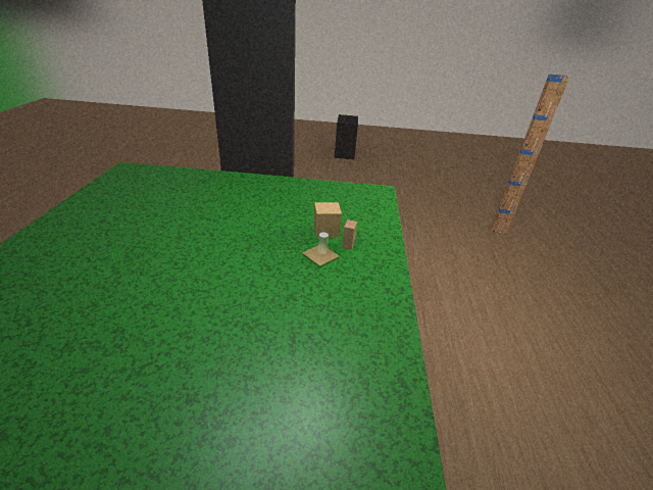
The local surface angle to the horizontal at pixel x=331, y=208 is 1 degree.
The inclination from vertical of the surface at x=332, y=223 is 0 degrees.
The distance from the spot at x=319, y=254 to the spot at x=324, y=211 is 5.4 inches.
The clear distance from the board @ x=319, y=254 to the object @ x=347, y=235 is 1.7 inches.
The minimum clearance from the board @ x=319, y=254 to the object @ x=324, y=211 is 1.8 inches.
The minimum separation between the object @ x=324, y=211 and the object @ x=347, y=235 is 0.9 inches.
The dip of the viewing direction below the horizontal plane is 35 degrees.
